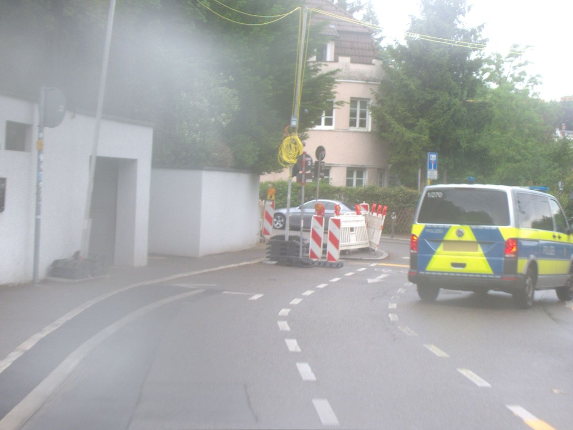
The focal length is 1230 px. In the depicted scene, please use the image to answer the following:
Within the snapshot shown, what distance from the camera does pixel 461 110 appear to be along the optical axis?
53.6m

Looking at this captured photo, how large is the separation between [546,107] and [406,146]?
71.7ft

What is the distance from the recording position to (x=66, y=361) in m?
10.7

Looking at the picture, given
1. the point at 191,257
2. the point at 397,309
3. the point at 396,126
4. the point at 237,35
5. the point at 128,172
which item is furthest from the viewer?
the point at 396,126

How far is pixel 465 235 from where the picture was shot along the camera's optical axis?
18.9 meters

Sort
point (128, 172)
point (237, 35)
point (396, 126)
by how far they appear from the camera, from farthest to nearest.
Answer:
point (396, 126) > point (237, 35) > point (128, 172)

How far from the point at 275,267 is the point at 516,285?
9.02 m

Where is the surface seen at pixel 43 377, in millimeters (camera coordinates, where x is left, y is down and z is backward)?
(1987, 1317, -10003)

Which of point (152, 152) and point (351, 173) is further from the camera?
point (351, 173)

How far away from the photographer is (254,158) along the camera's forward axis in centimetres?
3097

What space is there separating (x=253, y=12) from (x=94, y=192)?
12299 mm

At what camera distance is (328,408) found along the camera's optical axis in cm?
917

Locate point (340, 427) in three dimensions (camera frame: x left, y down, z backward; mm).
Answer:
(-373, 1461, -8513)

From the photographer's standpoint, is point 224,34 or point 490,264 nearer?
point 490,264

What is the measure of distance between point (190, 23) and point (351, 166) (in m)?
26.8

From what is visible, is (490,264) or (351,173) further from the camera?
(351,173)

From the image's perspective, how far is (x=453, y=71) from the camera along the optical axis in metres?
53.9

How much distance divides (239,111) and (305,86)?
363 centimetres

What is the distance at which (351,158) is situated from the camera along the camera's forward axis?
55535 millimetres

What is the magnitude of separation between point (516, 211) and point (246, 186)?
13167 millimetres

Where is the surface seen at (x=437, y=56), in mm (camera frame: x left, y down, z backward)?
(-6608, -6919, -53887)

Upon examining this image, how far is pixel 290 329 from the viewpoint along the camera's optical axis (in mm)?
14510

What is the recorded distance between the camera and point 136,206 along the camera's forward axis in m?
23.8
